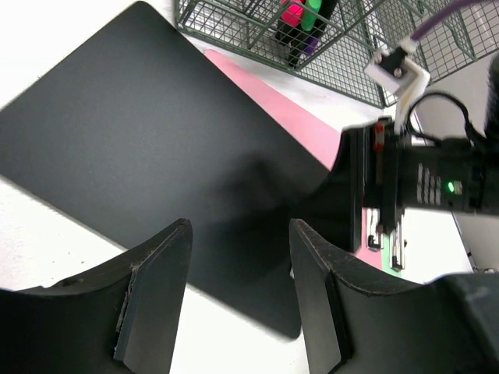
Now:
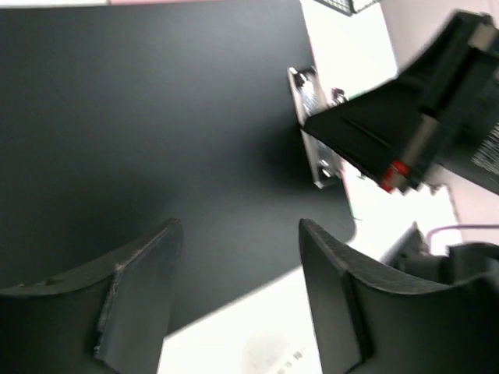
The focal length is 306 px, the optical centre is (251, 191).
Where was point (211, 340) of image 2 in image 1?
out of view
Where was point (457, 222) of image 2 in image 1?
out of view
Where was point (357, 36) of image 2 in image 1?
hidden
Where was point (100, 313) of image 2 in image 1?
on the gripper
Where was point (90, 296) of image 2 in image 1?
on the gripper
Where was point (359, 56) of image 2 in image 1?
hidden
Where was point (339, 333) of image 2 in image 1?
on the gripper
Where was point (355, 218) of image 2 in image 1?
hidden
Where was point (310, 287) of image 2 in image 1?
on the gripper
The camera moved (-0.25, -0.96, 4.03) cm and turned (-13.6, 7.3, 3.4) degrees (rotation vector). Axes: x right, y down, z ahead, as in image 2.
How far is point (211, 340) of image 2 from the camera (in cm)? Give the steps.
Match in image 1: out of view, so can't triangulate
Depth ≈ 24.5 cm
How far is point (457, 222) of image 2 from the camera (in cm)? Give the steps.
Match in image 1: out of view, so can't triangulate
Depth ≈ 66.9 cm
